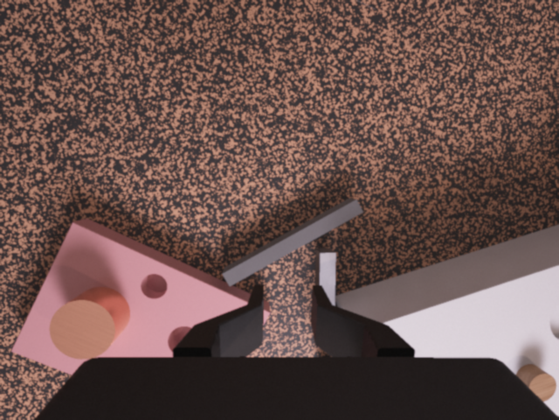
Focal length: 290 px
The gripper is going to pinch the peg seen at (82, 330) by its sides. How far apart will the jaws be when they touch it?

39 mm

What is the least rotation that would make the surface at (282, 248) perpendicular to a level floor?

89°

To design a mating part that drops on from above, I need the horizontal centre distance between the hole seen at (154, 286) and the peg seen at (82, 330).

41 mm

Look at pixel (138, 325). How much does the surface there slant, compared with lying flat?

0°

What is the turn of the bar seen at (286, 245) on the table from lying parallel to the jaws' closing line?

29°

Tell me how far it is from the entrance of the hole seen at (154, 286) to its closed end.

12 mm

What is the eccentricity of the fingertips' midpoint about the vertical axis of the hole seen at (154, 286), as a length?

88 mm

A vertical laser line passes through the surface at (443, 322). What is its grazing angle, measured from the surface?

90°

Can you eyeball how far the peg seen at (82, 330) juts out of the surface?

23 mm

